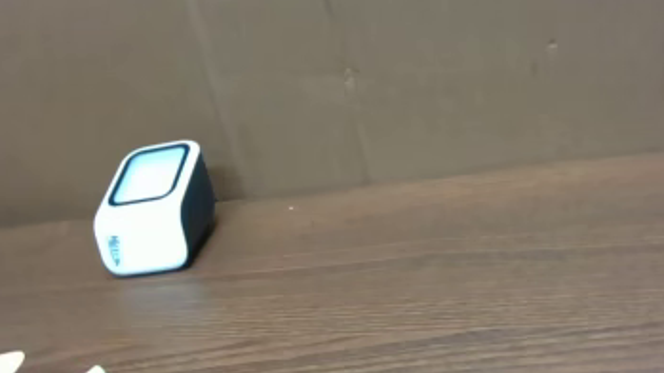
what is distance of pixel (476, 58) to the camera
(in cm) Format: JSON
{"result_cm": 58.1}
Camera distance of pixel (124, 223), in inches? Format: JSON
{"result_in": 22.4}
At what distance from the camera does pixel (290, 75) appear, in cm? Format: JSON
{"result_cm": 63.6}
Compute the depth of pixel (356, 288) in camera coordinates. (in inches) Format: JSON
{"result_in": 18.8}
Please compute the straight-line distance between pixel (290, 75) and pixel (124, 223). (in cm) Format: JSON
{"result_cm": 22.0}
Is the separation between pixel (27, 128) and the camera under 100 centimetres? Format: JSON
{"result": true}
